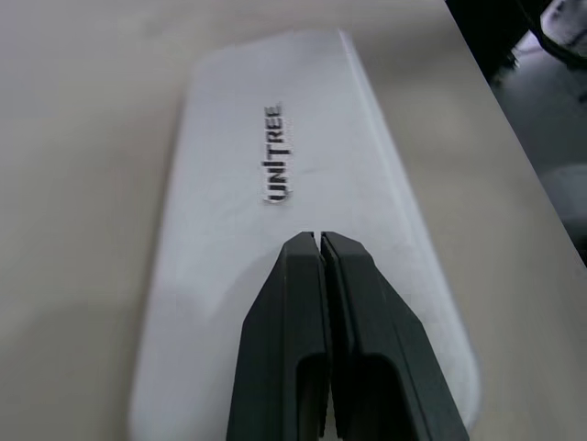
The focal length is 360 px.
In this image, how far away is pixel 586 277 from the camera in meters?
0.150

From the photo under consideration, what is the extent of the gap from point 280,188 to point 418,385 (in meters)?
0.076

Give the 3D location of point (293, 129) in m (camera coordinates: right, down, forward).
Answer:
(0.000, -0.034, 0.133)

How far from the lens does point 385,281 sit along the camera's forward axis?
74 mm

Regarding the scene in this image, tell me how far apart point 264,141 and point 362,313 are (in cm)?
8.3

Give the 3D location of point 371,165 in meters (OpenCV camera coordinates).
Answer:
(0.026, -0.019, 0.122)

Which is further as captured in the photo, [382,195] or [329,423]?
[382,195]

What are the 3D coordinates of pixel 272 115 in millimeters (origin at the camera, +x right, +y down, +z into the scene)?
(-8, -41, 138)

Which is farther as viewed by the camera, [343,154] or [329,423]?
[343,154]

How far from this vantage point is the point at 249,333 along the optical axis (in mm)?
63

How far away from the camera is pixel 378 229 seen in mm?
106

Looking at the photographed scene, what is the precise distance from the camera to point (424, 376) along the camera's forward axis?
59mm

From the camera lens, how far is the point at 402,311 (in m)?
0.068

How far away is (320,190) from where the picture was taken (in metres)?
0.116

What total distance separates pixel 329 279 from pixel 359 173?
0.054 meters

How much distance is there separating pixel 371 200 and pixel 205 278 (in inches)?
2.18

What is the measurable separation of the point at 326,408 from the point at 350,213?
2.27 inches

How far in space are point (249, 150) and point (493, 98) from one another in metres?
0.177

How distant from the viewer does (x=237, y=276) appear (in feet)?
0.339

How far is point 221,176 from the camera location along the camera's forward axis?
0.409ft
